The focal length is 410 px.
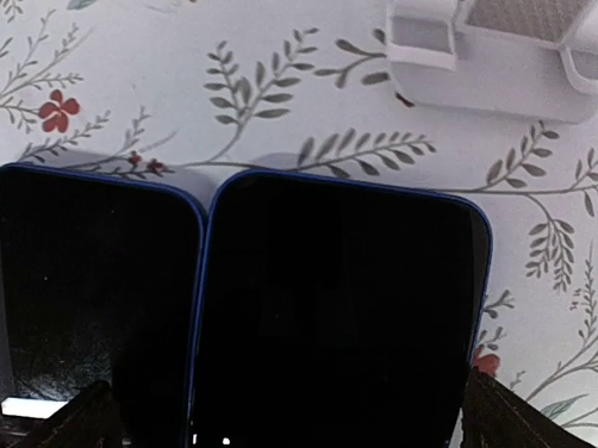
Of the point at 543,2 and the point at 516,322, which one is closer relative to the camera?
the point at 543,2

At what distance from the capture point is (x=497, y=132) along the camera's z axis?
0.100 m

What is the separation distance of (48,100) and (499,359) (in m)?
0.153

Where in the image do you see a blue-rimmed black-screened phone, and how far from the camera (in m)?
(337,318), 0.098 m

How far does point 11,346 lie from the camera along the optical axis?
9.9 centimetres

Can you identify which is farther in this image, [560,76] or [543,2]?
[560,76]

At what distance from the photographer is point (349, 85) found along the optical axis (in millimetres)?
101

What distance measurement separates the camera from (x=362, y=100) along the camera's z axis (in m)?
0.101

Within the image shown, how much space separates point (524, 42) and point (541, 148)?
1.20 inches

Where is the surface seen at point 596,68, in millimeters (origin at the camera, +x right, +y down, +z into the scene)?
(80, -40, 82)

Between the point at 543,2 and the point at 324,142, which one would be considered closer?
the point at 543,2

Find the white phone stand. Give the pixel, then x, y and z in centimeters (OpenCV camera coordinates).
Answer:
(486, 57), at (5.0, -4.3, 9.3)

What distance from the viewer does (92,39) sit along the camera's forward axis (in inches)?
3.99

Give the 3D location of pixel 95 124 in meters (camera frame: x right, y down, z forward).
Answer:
(-0.057, -0.028, 0.102)

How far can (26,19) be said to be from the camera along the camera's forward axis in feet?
0.333

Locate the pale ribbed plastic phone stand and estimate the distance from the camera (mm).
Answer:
(510,69), 92 mm

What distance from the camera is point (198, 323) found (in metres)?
0.098

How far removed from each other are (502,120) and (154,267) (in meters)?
0.101

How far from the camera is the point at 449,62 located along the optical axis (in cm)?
7.9
